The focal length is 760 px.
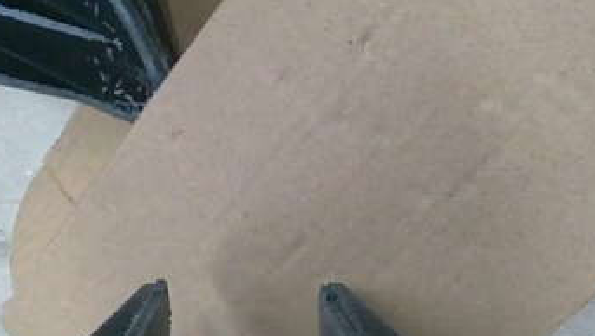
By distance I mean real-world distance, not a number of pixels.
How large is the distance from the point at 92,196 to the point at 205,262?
3.2 centimetres

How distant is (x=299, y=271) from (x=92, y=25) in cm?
8.6

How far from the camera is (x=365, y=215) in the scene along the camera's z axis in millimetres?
148

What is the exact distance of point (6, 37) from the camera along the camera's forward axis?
192 millimetres

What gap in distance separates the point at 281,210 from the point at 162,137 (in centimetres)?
3.1

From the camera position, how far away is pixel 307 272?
154 mm

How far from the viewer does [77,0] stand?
7.27 inches

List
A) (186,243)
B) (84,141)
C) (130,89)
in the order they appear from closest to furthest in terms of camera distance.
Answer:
(186,243), (130,89), (84,141)

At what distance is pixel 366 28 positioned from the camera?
14.3cm

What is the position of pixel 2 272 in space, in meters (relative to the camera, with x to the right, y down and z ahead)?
(-0.107, 0.038, 0.268)

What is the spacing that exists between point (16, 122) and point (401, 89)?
6.53 inches

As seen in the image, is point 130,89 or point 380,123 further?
point 130,89

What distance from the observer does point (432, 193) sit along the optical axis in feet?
0.469

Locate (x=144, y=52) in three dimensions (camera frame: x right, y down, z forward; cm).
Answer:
(-4.0, -3.0, 19.5)

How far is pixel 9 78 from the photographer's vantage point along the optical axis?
194 mm

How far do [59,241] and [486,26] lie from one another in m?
0.108

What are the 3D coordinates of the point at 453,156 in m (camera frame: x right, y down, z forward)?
(0.028, -0.002, 0.141)

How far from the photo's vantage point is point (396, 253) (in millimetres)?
147

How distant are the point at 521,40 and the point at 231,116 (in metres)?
0.058

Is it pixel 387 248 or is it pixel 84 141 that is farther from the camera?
pixel 84 141

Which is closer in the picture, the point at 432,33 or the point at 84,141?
the point at 432,33

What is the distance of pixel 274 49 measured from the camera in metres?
0.150

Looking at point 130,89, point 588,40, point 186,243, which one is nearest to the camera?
point 588,40
